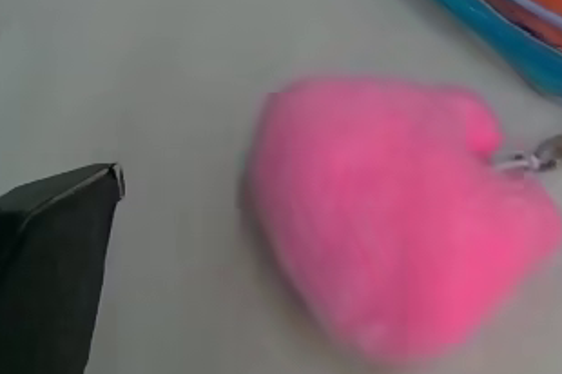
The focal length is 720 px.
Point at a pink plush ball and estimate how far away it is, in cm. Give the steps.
Position in the image: (396, 229)
Edges: (312, 79), (478, 324)
Span in pixels = sqrt((478 - 312)**2 + (324 - 79)**2) = 296 px
Physical span ~ 9.2 cm
Distance from the camera = focal length * physical span / span in pixels = 720 * 9.2 / 296 = 22.4 cm
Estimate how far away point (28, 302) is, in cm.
6.8
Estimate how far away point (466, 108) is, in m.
0.24
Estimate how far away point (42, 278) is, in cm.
7.2
